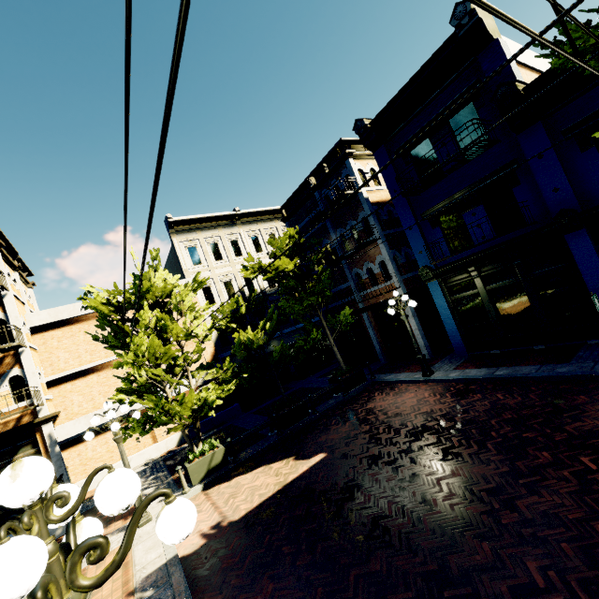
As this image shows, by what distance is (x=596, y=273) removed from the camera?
8.89 metres

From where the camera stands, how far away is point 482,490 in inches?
214

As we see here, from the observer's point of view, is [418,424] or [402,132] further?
[402,132]

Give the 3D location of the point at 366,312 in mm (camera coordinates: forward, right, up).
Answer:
(17484, 3907, -738)

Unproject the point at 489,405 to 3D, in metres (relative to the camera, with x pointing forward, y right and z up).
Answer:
(8.33, 5.27, -2.95)

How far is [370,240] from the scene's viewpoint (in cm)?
1476

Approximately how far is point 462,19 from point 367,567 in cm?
1448

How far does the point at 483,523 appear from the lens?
477 cm

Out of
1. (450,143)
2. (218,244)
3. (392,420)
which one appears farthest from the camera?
(218,244)

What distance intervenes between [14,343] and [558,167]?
19.8 meters

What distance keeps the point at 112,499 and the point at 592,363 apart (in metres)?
11.2

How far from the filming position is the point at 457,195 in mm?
11547

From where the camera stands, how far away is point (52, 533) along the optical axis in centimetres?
1014

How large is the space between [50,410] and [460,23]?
72.1 feet

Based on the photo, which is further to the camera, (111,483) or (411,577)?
(411,577)

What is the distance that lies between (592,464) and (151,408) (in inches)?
425

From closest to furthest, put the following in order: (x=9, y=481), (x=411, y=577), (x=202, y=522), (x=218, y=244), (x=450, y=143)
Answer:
(x=9, y=481) → (x=411, y=577) → (x=202, y=522) → (x=450, y=143) → (x=218, y=244)

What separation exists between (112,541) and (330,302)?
15.2 metres

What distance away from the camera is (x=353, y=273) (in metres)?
17.6

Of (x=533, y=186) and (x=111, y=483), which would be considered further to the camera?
(x=533, y=186)

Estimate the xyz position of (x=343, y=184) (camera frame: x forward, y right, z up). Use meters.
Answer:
(16.38, 2.43, 6.27)

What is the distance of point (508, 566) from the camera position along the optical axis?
399 cm

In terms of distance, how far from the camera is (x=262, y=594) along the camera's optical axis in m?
5.00
